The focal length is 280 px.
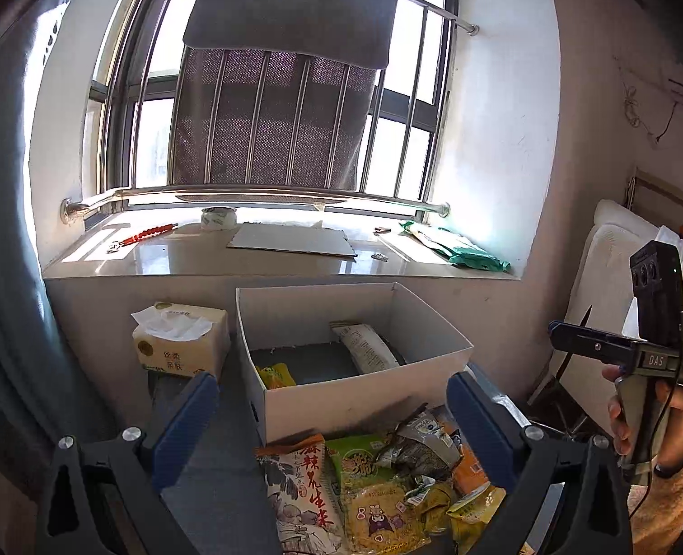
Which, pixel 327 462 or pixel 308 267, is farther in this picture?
pixel 308 267

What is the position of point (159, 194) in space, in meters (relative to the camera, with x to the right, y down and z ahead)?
(-0.550, -0.260, 0.687)

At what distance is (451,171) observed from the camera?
38.63 inches

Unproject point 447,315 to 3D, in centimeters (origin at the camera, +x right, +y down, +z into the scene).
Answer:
(26.0, 9.2, 64.4)

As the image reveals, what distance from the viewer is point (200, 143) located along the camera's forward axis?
68.9 cm

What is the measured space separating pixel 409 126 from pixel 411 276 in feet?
1.957

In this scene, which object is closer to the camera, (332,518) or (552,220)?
(332,518)

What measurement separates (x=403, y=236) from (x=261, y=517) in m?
0.808

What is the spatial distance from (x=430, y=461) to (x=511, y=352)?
841 millimetres

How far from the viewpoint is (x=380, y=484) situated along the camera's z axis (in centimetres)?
21.7

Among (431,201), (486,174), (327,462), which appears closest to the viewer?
(327,462)

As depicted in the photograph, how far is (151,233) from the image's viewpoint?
1.804ft

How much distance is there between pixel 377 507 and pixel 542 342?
1.133 m

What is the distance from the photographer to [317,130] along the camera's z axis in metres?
0.779

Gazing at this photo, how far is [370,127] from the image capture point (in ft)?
2.707

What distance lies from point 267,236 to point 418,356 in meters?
0.424

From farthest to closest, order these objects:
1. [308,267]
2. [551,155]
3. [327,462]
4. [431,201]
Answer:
[431,201] → [551,155] → [308,267] → [327,462]

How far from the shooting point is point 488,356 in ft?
2.662

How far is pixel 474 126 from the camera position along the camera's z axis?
0.830 meters

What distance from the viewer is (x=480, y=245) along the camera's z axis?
2.825 feet

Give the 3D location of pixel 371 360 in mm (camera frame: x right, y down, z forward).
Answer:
(47, 126, 411)

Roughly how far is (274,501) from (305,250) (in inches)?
18.51

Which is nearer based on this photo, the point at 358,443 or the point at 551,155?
the point at 358,443
